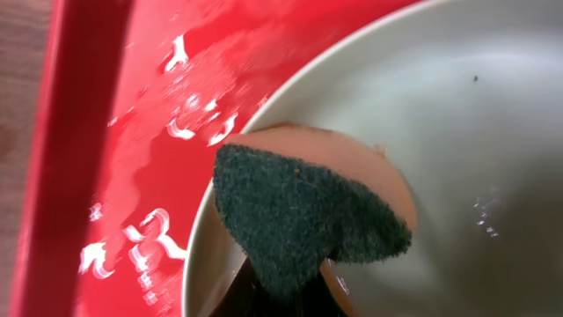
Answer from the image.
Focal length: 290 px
Input: How far across, left or right, is the dirty plate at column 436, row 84 from the jaws, in centimeters? Answer in JSON. Positive means right.
Output: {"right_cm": 4.8}
Input: How far across, left or right, is the sponge from the jaws, in centimeters? Answer in JSON. Count right as positive.
Output: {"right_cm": 0.8}
Input: How far ahead of the fingertips is the dirty plate, measured along the gripper's pointing direction, in centimeters? Answer in JSON.
Output: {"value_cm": 1.6}
Input: Does the robot need to move its hand up or down, as its camera sees things, to point at the sponge? Answer in JSON.
Output: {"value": "up"}
Input: Teleop question: on the wrist feed, do I drive up or down to aim at the dirty plate? Answer in JSON.
Output: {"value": "up"}
